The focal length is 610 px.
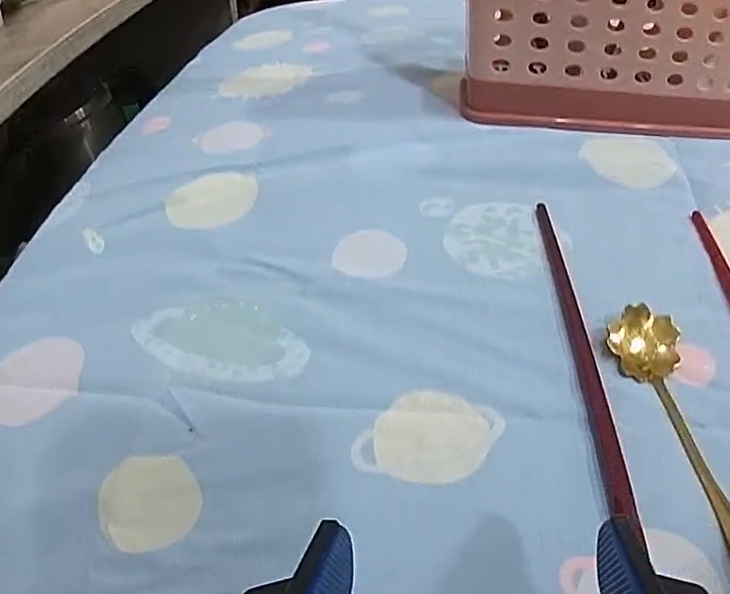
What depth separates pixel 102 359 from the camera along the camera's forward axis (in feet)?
0.714

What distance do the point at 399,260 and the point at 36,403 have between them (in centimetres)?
15.2

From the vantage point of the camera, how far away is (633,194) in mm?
261

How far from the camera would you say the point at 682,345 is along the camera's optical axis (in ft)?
0.638

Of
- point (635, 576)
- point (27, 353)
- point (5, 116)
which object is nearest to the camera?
point (635, 576)

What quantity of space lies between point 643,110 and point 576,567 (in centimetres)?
25.4

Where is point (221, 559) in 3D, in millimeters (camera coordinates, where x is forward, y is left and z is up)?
(157, 42, -71)

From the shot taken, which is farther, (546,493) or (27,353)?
(27,353)

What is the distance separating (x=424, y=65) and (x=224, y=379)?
0.270 meters

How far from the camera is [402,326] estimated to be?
214 mm

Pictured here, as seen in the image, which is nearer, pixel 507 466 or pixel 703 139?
pixel 507 466

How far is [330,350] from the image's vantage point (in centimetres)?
20.9

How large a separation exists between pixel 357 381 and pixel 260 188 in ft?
0.424

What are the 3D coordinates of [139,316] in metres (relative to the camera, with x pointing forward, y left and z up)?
(0.232, 0.090, -0.006)

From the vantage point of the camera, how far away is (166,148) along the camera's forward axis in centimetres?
33.2

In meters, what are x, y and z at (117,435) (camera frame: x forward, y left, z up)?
(0.192, 0.085, -0.044)

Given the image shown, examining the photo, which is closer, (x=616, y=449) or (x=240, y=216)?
(x=616, y=449)

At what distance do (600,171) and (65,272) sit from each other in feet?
0.840

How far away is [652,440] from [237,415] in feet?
0.432

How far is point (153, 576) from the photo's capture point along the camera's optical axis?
0.506 feet

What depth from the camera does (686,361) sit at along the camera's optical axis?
0.190 metres

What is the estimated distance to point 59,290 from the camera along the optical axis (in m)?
0.251

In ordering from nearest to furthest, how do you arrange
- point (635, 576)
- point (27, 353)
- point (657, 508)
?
point (635, 576) < point (657, 508) < point (27, 353)
